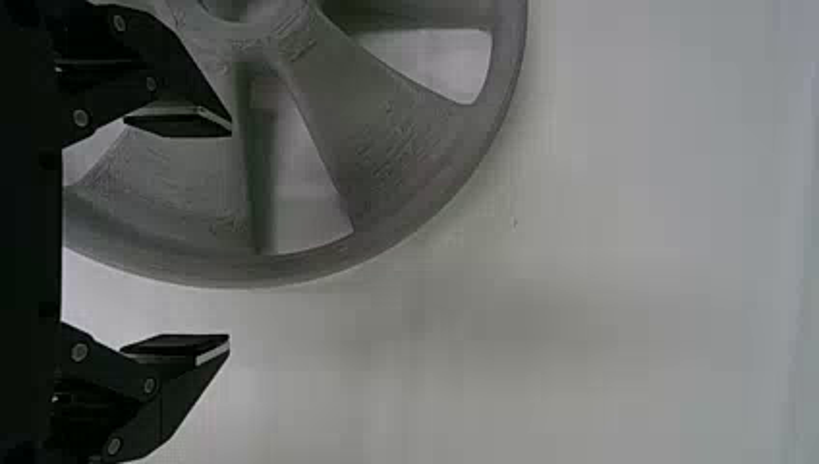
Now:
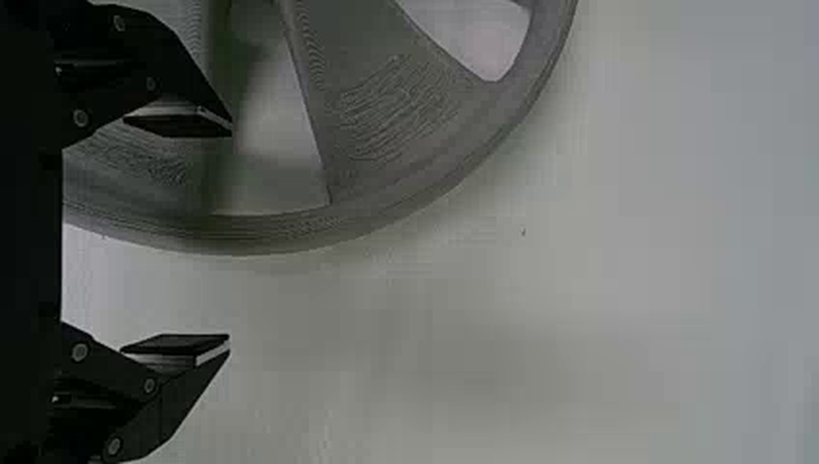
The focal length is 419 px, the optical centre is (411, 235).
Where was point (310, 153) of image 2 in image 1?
[329, 193]
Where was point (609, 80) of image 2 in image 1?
[571, 79]
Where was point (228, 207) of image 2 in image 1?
[277, 248]
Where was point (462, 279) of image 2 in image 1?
[472, 272]
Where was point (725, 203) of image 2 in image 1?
[692, 166]
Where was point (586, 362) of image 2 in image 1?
[588, 323]
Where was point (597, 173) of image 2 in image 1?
[573, 161]
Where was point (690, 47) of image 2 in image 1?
[639, 34]
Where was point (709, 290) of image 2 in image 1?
[689, 244]
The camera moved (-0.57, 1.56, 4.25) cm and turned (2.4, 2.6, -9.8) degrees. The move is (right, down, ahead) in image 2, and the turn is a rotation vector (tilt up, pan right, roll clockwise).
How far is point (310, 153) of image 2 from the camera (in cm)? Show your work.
Match in image 1: (329, 193)
Lens distortion: small
Corrected for the turn = (329, 193) rotated by (-2.4, -2.6, 9.8) degrees = (316, 195)
Shift in y = 195 - 153 = 42 px
Pixels from centre = 195 - 235 = -40 px
Depth = (focal length * move down - pixels from centre * move ahead) / shift = (419 * 1.56 - (-40) * 4.25) / 42 = (653.64 - (-170)) / 42 = 823.64 / 42 = 19.6 cm
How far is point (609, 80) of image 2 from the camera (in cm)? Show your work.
Match in image 1: (571, 79)
Lens distortion: small
Corrected for the turn = (571, 79) rotated by (-2.4, -2.6, 9.8) degrees = (570, 128)
Shift in y = 128 - 80 = 48 px
Pixels from centre = 128 - 235 = -107 px
Depth = (focal length * move down - pixels from centre * move ahead) / shift = (419 * 1.56 - (-107) * 4.25) / 48 = (653.64 - (-454.75)) / 48 = 1108.39 / 48 = 23.1 cm
